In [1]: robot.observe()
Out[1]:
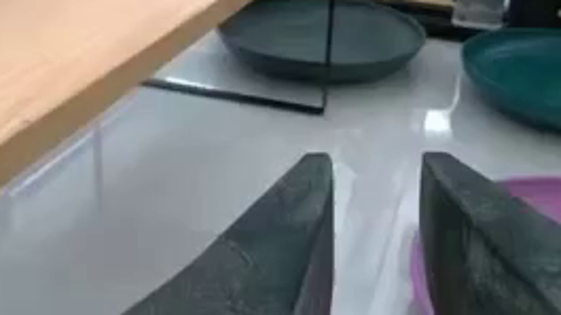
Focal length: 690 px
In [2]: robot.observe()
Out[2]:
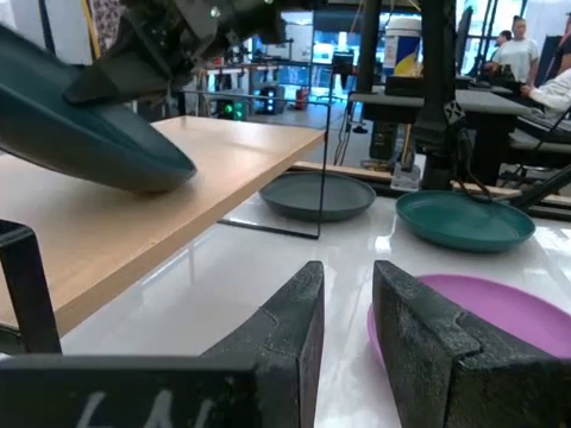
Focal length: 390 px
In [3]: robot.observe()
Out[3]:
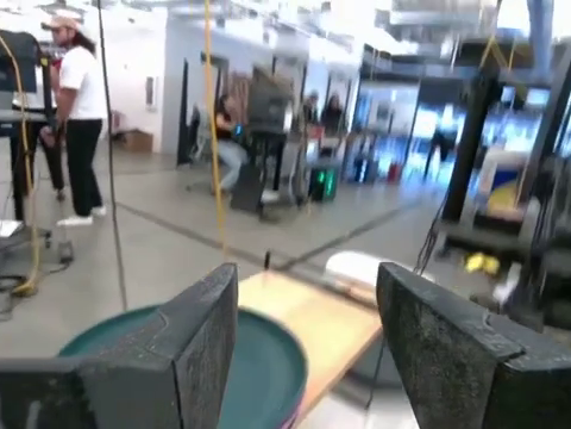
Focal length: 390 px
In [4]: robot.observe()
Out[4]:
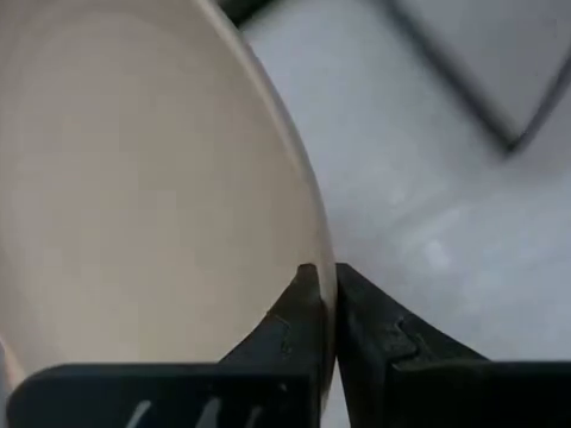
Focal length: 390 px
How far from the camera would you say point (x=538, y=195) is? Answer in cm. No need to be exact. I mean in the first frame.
around 41 cm
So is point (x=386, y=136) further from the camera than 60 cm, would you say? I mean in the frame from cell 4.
no
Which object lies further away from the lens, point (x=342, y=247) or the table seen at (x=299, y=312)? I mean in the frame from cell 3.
point (x=342, y=247)
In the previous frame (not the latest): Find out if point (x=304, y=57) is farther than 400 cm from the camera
yes
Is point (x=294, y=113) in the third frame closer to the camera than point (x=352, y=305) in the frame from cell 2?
no
